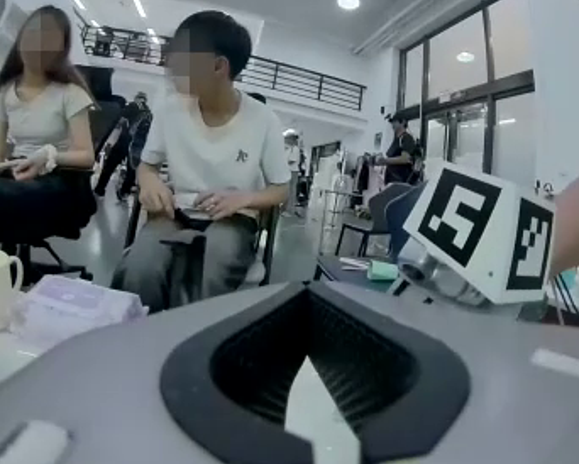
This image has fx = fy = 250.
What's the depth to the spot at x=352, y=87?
Around 6.224 m.

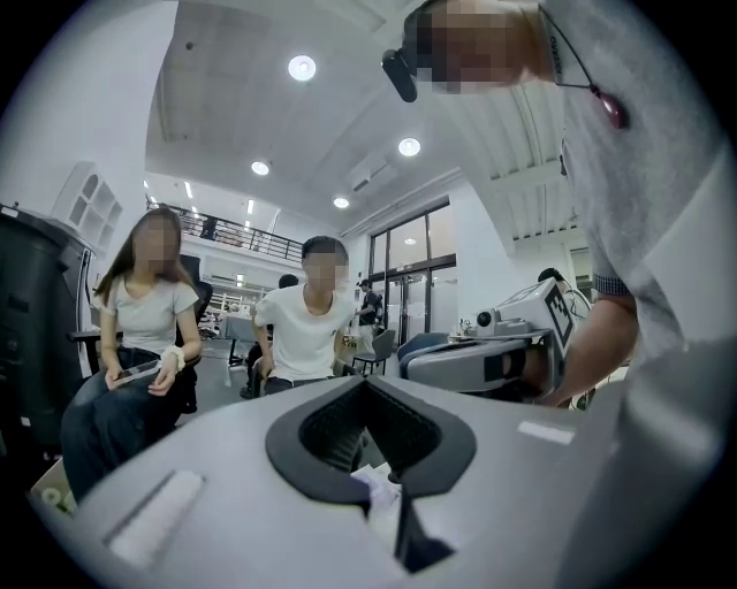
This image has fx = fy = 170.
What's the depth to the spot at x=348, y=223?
Around 7.319 m.

